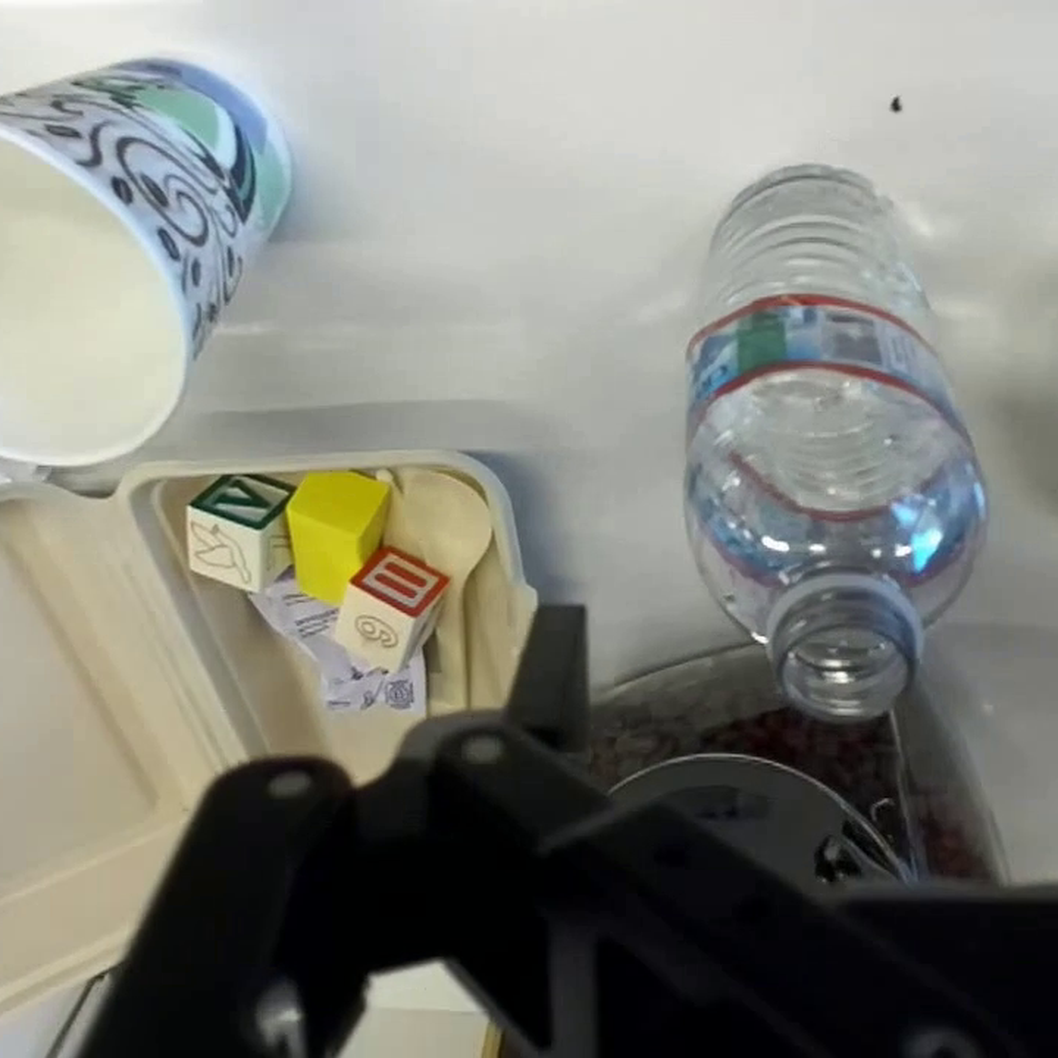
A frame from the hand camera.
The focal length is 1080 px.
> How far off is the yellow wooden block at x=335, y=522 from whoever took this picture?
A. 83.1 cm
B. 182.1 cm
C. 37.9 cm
C. 37.9 cm
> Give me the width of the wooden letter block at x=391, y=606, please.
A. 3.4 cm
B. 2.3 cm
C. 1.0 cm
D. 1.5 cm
A. 3.4 cm
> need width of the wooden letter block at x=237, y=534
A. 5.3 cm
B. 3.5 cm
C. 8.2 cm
B. 3.5 cm
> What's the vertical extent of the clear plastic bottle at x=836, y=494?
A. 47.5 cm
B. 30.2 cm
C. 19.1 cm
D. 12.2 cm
C. 19.1 cm
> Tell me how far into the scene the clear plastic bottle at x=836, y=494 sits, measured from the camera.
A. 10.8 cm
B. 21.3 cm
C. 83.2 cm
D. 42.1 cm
B. 21.3 cm
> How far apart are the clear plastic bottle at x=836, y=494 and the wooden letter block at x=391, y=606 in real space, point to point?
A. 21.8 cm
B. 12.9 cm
A. 21.8 cm
